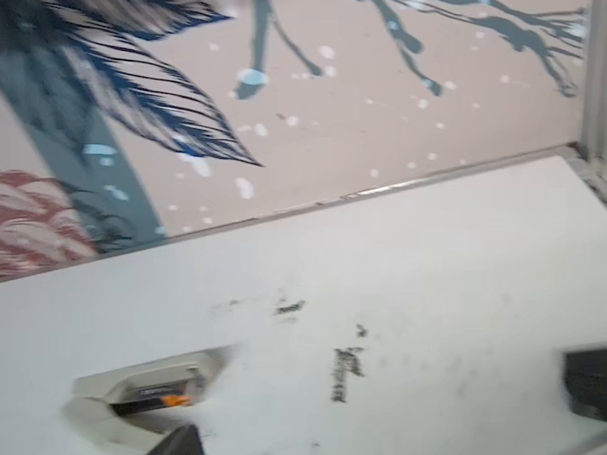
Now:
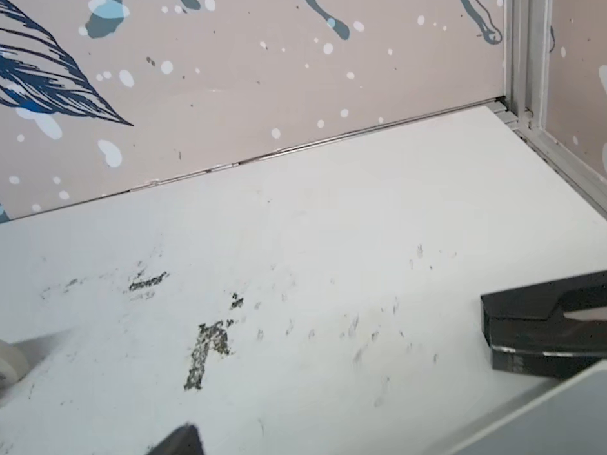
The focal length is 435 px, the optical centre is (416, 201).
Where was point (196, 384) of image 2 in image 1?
[340, 398]
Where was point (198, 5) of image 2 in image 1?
[321, 72]
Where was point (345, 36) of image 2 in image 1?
[438, 93]
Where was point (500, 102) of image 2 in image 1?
[573, 148]
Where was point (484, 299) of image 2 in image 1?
[566, 356]
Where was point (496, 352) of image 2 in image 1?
[575, 399]
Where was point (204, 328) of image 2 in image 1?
[339, 352]
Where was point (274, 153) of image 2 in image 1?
[374, 191]
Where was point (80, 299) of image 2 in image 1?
[241, 318]
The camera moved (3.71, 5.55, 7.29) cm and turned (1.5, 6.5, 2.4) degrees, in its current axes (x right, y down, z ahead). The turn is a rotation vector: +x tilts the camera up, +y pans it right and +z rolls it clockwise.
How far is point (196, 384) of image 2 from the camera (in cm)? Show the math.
Match in image 1: (340, 398)
Lens distortion: small, but non-square pixels can throw off triangulation
Depth ≈ 25.0 cm
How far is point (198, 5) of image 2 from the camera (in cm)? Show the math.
Match in image 1: (321, 72)
Lens distortion: small, but non-square pixels can throw off triangulation
Depth ≈ 41.6 cm
